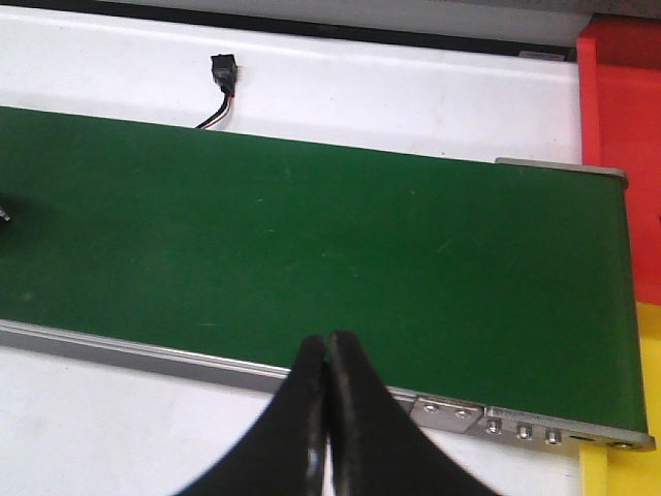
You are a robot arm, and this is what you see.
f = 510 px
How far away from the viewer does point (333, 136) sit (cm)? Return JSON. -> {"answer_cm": 42.5}
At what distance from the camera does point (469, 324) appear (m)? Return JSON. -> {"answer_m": 0.271}
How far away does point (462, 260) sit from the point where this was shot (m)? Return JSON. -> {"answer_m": 0.288}
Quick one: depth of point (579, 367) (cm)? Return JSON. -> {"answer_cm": 25.7}
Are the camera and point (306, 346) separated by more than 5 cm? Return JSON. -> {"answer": true}
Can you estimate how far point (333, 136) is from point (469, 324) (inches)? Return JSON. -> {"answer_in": 8.4}
